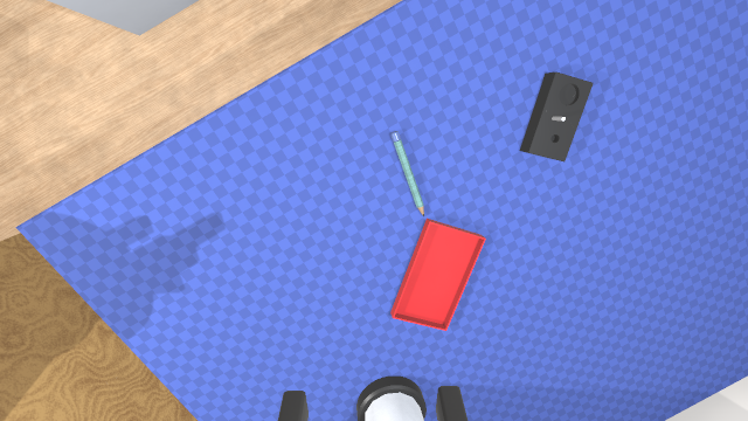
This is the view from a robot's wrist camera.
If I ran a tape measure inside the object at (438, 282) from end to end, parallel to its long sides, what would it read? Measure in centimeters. 12.3
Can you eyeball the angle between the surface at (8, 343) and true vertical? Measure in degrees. 0
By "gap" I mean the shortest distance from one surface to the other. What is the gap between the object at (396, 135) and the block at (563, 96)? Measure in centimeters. 12.4
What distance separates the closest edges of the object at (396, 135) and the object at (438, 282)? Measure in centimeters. 0.6
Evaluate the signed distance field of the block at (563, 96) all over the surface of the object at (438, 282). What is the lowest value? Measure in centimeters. 10.6
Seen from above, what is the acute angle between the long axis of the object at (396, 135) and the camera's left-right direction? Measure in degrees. 69
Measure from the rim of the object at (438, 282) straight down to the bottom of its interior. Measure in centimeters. 1.1
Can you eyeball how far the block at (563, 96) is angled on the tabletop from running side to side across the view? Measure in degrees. 76
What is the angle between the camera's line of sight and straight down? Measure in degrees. 17
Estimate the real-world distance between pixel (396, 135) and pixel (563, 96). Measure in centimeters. 18.3
